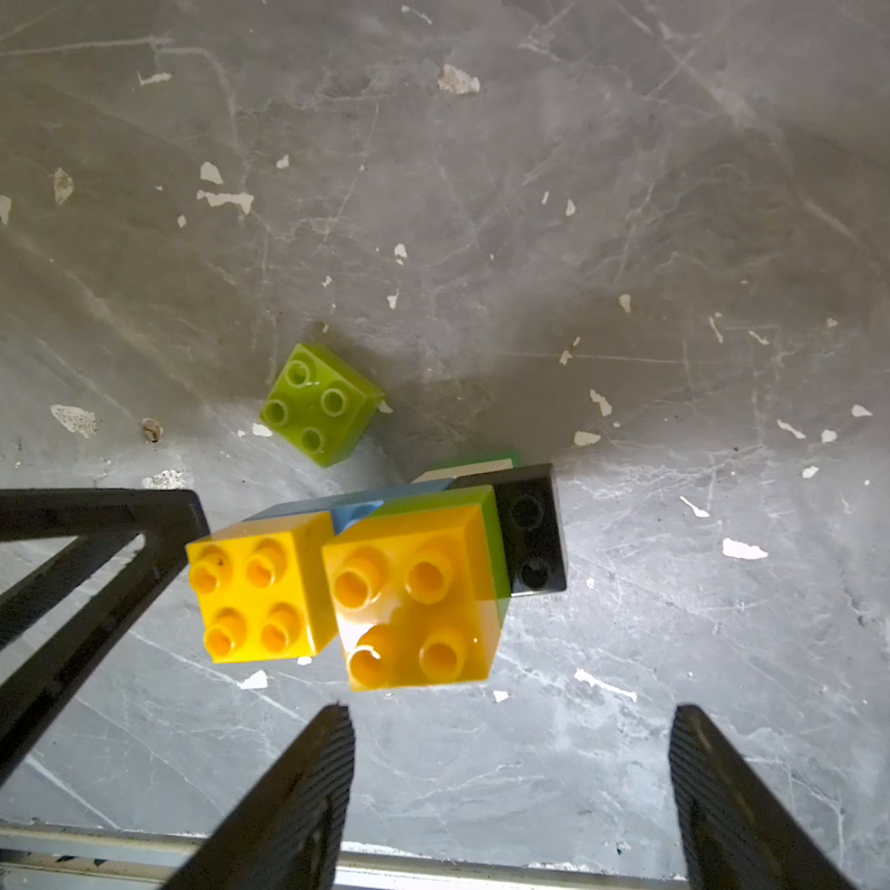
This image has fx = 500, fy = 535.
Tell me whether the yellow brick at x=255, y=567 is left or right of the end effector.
left
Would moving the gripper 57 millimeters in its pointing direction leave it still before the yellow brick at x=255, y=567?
no
